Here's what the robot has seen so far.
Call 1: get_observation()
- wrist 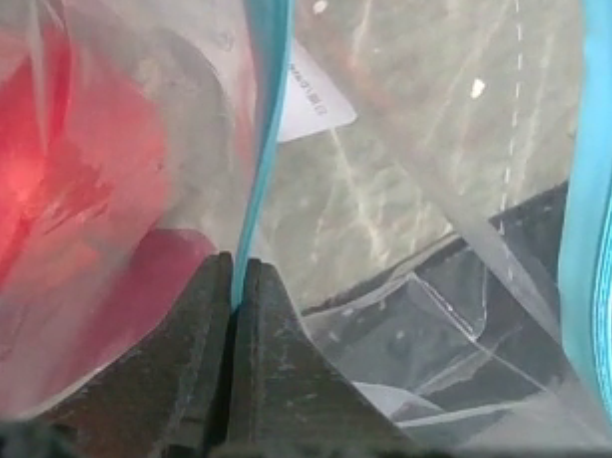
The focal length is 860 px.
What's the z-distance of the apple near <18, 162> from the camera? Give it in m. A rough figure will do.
0.27 m

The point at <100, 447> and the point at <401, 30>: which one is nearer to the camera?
the point at <100, 447>

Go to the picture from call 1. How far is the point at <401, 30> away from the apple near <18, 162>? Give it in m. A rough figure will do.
0.19 m

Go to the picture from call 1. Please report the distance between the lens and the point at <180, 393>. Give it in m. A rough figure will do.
0.09 m

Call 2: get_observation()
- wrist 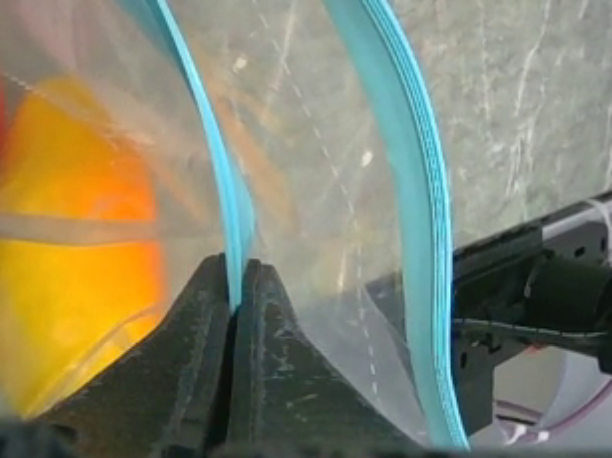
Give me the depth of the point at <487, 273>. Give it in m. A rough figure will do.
0.58 m

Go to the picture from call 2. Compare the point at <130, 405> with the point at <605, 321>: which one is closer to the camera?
the point at <130, 405>

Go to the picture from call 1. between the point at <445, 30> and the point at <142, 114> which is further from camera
the point at <445, 30>

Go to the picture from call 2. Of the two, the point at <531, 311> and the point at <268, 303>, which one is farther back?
the point at <531, 311>

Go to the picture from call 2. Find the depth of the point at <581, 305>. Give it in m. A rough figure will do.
0.57 m

